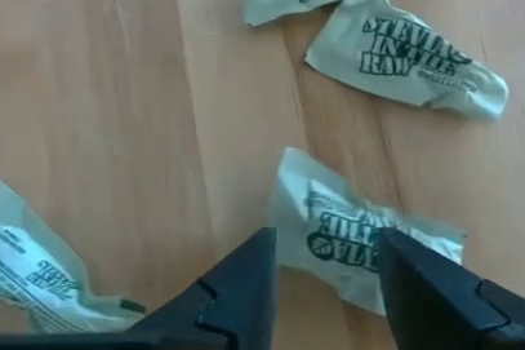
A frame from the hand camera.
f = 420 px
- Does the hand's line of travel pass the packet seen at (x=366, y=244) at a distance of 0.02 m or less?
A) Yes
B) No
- A
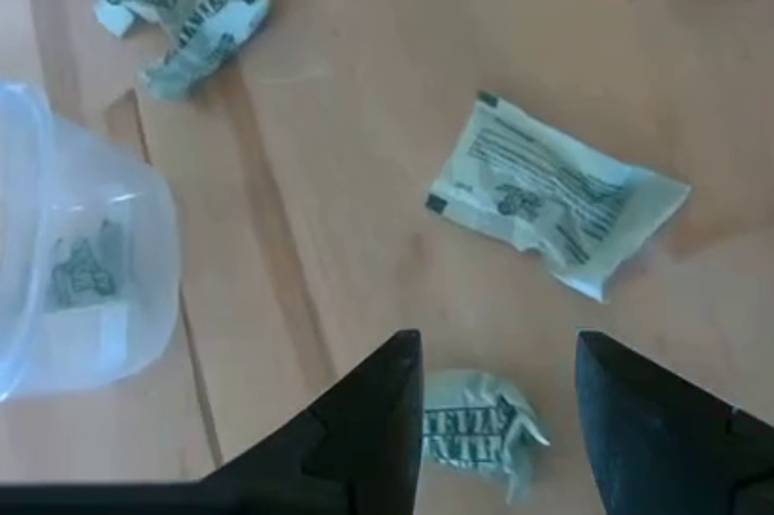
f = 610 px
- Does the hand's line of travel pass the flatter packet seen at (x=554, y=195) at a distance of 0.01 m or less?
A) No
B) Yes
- A
